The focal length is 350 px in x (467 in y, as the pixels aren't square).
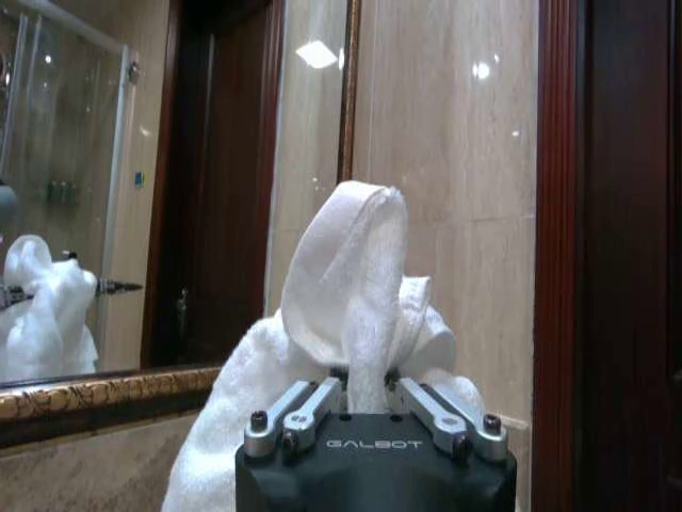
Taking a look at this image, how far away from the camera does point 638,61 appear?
65.7 centimetres

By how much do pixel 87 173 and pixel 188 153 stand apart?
0.73m

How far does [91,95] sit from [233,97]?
3.155 feet

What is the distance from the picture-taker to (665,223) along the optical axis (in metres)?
0.61

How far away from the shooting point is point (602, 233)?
0.67 metres

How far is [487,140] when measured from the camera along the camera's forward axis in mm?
728

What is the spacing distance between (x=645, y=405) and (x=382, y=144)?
0.66 meters

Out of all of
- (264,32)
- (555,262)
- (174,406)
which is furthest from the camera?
(264,32)

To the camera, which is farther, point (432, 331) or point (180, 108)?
point (180, 108)

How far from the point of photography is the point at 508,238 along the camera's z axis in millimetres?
684

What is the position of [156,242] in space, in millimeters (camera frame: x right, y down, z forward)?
(-795, -62, 1468)

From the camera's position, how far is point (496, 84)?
730 millimetres

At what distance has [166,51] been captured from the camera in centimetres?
157.2

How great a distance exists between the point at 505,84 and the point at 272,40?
2.579ft

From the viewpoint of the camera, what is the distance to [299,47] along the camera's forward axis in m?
1.10

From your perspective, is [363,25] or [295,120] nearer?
[363,25]

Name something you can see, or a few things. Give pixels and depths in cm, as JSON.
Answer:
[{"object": "white towel", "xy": [352, 289], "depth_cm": 18.4}]

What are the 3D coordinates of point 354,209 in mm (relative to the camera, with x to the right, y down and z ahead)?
(5, -21, 184)
